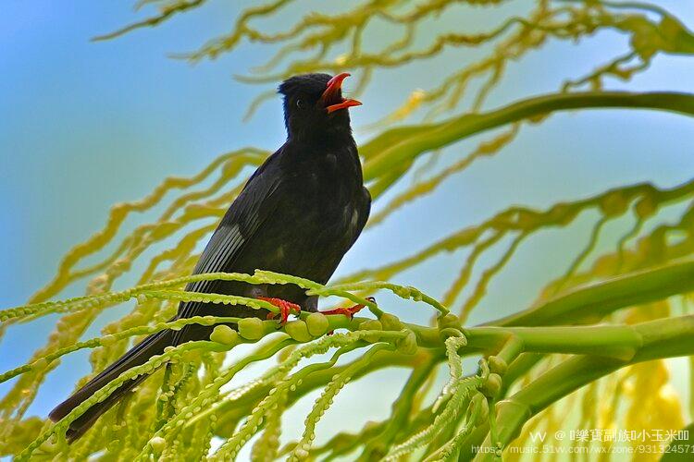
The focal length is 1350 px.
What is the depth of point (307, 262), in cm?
70.5
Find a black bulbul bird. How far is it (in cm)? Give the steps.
Pixel: (269, 231)
Endpoints: (72, 439), (358, 103)
Size in pixels = √((358 - 72)² + (439 - 103)²) = 441 px
Real size ≈ 23.0 cm
Distance from the camera = focal length · real size / size in pixels = 1350 · 23.0 / 441 = 70.4 cm
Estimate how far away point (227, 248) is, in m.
0.697
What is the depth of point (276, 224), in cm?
70.3
